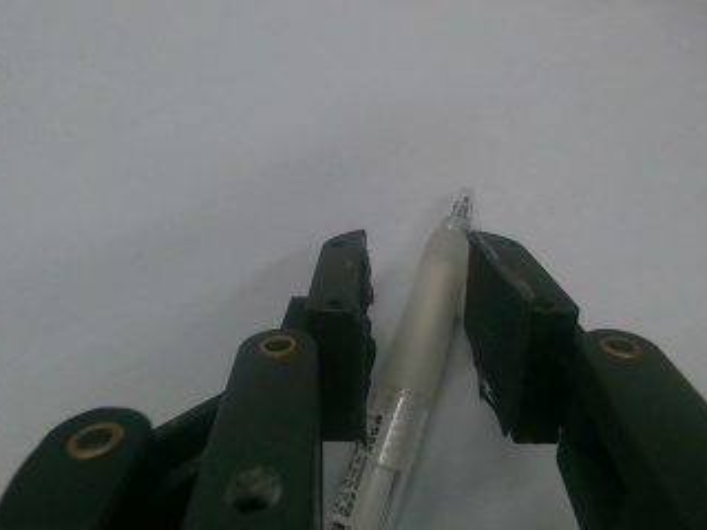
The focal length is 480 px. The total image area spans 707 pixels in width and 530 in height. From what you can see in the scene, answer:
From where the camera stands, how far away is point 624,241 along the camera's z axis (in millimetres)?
120

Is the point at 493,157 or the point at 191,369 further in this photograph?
the point at 493,157

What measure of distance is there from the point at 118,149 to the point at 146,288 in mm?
47

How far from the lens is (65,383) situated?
10.6 centimetres

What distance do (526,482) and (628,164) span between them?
9.2 centimetres

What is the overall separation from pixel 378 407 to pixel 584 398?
41 millimetres

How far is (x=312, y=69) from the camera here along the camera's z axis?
0.499 feet

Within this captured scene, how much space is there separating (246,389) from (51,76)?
0.470ft

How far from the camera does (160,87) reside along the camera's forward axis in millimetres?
149

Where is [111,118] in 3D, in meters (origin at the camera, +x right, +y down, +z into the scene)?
(-0.071, -0.043, 0.144)

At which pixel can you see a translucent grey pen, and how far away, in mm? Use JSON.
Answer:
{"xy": [420, 321], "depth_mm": 97}

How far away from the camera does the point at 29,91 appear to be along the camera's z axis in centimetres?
15.0

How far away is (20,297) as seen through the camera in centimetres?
11.6

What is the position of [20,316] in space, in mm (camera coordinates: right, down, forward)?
(-77, 12, 113)

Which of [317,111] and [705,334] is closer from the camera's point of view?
[705,334]

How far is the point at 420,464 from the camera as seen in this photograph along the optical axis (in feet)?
0.32

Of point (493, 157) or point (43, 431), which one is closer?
point (43, 431)

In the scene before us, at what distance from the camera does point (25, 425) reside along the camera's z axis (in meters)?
0.10
